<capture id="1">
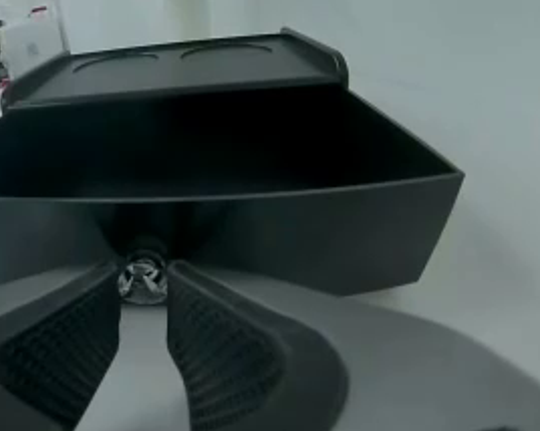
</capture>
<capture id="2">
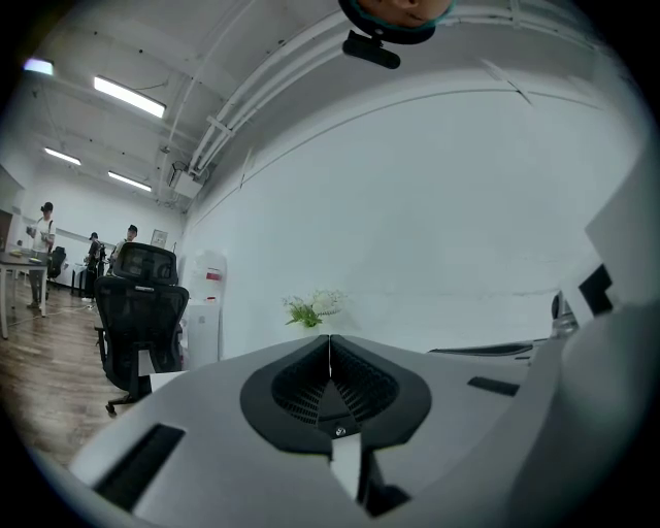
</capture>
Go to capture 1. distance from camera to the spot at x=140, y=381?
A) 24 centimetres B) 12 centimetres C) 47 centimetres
B

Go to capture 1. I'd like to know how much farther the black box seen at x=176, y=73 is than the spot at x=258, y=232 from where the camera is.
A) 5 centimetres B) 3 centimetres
A

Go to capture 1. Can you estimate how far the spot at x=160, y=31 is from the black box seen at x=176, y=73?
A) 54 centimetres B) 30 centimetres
A

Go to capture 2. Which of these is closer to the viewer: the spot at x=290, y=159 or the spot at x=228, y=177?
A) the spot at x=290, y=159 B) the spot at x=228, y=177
A

